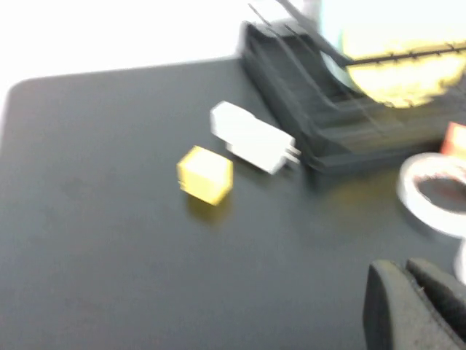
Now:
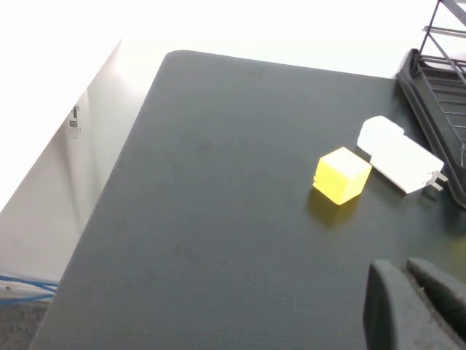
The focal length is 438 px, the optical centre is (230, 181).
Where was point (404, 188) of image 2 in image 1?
[266, 170]
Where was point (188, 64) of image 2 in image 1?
[36, 96]
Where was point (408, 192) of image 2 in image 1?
[271, 172]
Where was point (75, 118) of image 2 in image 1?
out of view
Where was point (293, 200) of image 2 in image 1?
[169, 212]
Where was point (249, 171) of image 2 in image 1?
[122, 196]
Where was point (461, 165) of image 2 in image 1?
[308, 134]
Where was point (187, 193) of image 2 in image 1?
[63, 240]
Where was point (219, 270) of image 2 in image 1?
[111, 309]
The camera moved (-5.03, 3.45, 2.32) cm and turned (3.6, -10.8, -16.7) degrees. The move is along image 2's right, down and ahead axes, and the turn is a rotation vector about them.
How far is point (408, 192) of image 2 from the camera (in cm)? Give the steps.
Match in image 1: (271, 172)
Lens distortion: small
Without the rotation = (271, 172) rotated by (-3.6, 10.8, 16.7) degrees = (353, 224)
Disparity in x = 353 − 408 = -55 px
Pixels from centre = 353 − 230 = 123 px
Depth = (focal length × move right − pixels from centre × move ahead) / disparity = (438 × (-5.03) − 123 × 2.32) / (-55) = (-2203.14 − 285.36) / (-55) = -2488.5 / (-55) = 45.2 cm
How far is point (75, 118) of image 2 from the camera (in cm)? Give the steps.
Match in image 1: out of view, so can't triangulate
Depth by eye ≈ 66.0 cm
